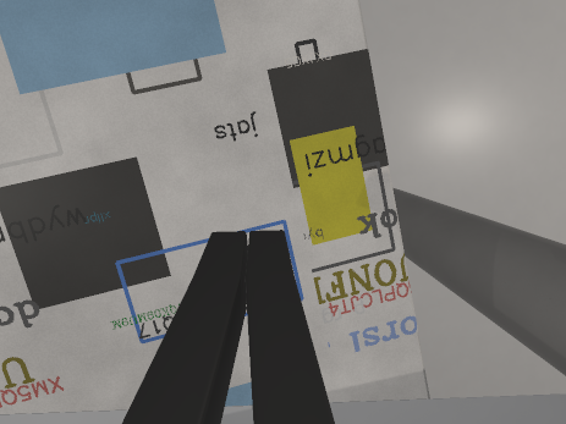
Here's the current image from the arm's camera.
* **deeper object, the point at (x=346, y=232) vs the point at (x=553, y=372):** the point at (x=553, y=372)
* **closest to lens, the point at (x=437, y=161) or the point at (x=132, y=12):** the point at (x=132, y=12)
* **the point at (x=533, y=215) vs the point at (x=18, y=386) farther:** the point at (x=533, y=215)
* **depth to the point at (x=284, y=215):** 15cm
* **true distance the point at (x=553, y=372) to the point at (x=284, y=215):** 169cm
